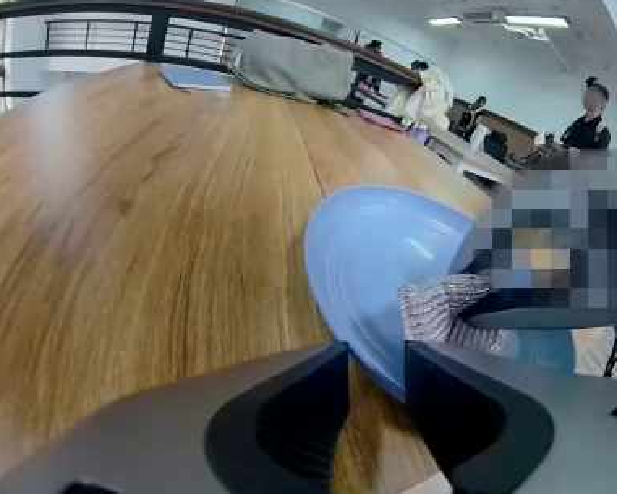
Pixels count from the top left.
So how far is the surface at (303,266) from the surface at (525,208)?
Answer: Around 15.6 centimetres.
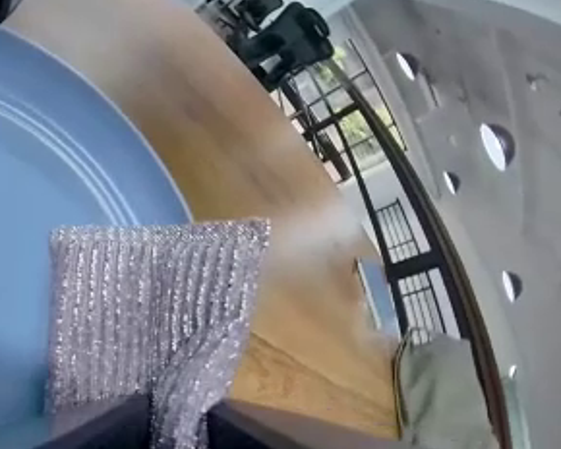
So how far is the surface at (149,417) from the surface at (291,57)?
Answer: Around 245.9 centimetres.
